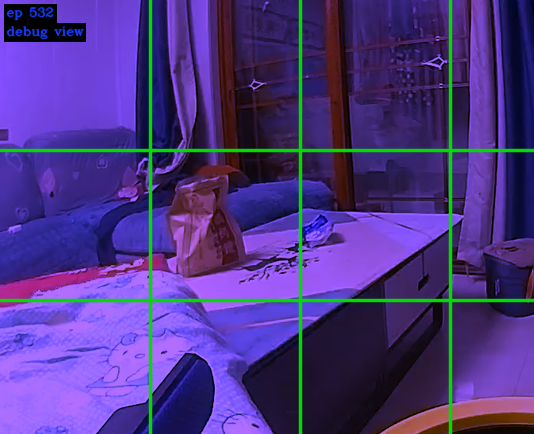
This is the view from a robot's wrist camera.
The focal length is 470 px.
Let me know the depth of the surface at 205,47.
~10 ft
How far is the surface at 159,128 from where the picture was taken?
~10 ft
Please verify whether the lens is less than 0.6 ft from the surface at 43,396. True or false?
false
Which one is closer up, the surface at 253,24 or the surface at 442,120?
the surface at 442,120
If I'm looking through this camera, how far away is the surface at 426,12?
~7 ft
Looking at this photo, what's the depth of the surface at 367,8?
~8 ft
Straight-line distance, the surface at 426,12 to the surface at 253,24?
~4 ft
